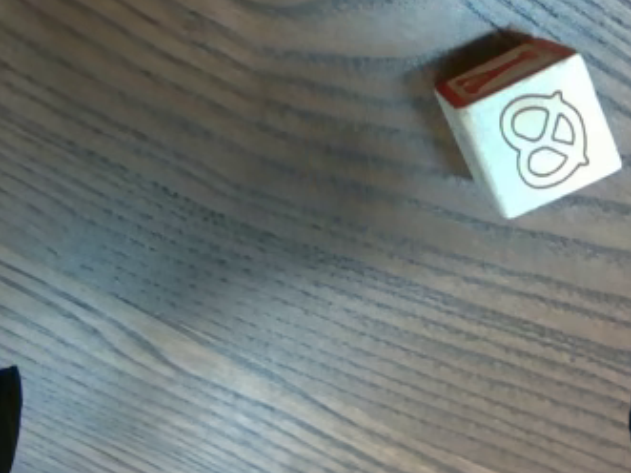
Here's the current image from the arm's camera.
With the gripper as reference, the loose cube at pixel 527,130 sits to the right.
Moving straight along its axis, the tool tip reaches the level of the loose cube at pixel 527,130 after 2.3 inches.
